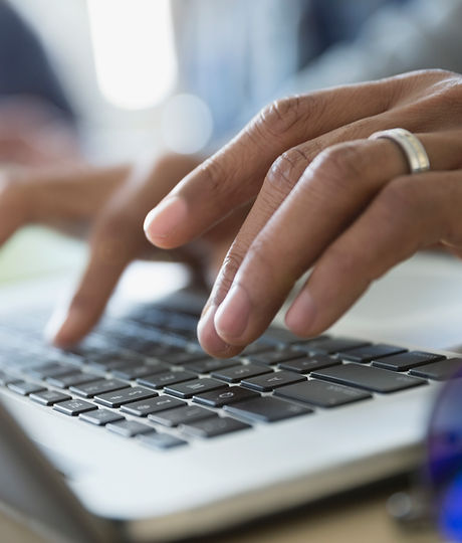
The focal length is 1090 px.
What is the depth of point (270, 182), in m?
0.358
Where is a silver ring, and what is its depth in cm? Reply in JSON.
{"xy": [407, 148], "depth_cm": 33.7}
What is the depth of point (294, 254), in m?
0.328
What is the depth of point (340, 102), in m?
0.395
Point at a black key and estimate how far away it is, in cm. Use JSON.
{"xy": [368, 378], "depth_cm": 33.3}
